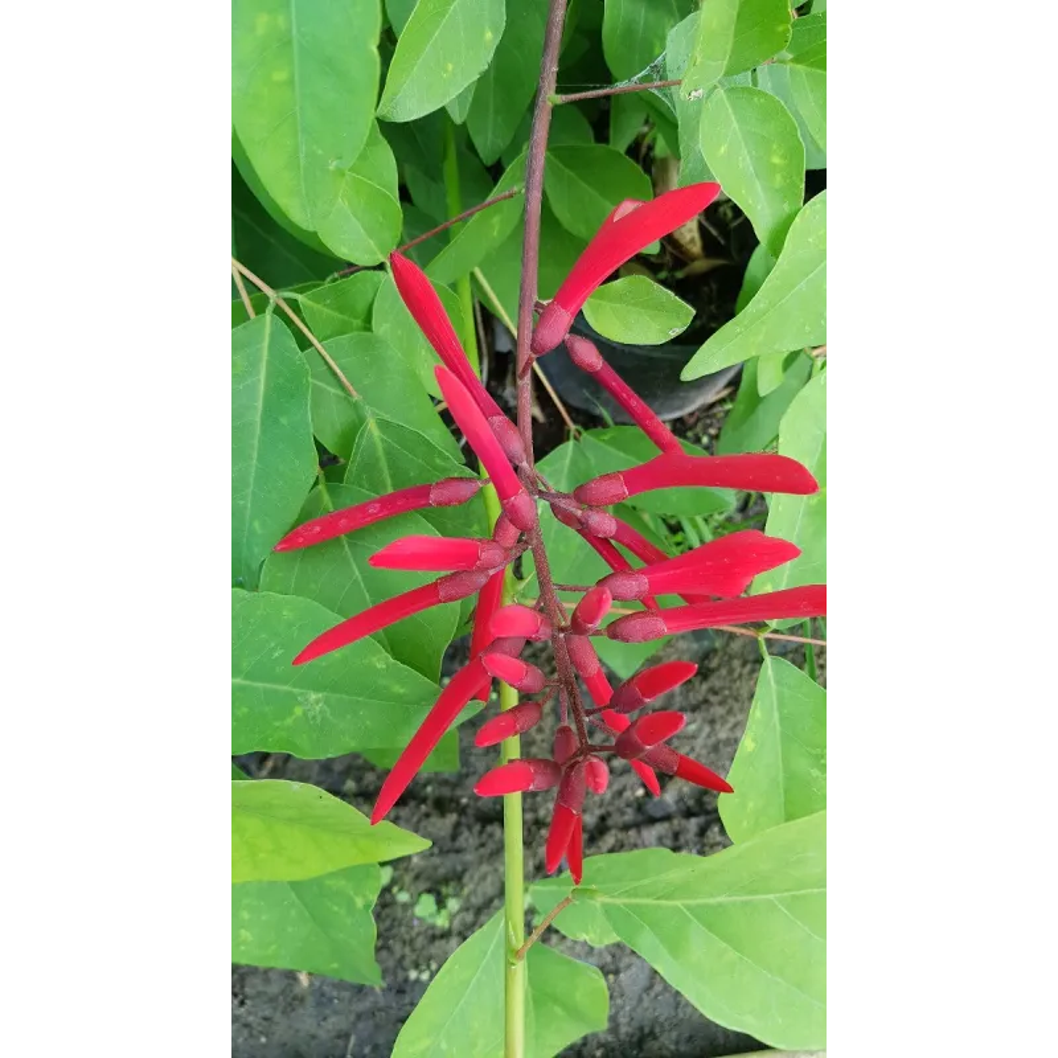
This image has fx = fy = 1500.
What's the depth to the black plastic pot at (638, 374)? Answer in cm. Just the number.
64.9

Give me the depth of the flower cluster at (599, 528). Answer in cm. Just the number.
37.4

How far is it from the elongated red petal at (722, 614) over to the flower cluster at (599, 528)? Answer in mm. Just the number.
37

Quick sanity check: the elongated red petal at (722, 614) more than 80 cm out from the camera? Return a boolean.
false

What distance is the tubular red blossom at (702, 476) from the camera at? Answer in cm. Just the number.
36.8

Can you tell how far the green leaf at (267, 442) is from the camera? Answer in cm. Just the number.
40.9

